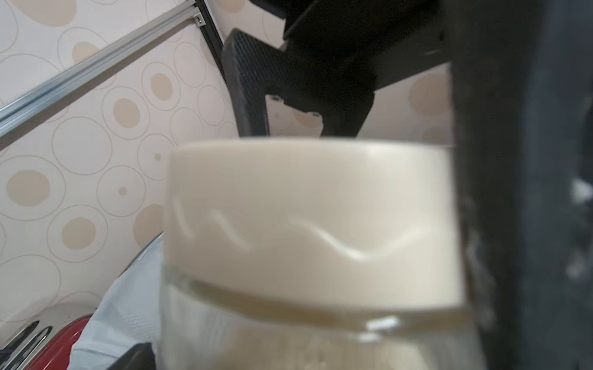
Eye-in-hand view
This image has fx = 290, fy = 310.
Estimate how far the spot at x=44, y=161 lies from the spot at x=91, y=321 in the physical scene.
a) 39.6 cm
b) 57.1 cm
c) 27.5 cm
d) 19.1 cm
a)
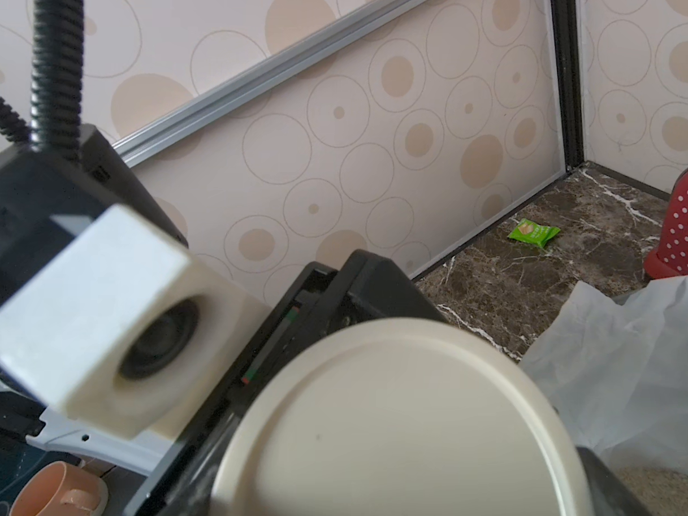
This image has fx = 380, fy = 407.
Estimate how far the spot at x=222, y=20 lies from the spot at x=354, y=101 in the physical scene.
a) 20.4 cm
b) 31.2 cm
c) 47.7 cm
a)
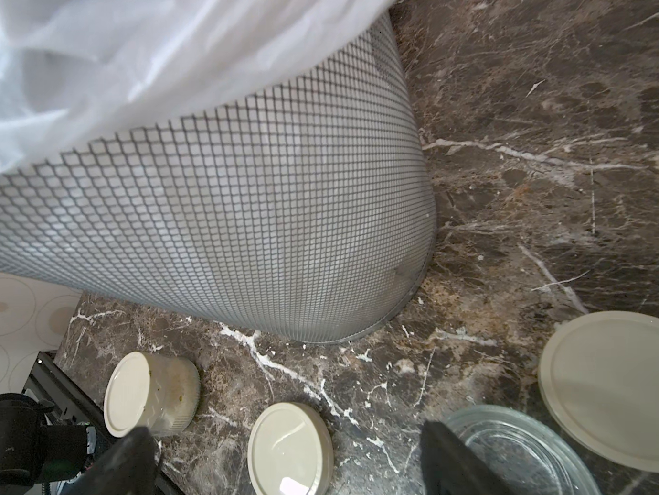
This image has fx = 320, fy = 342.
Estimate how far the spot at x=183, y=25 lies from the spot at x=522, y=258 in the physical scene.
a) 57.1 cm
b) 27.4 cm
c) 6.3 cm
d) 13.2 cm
b)
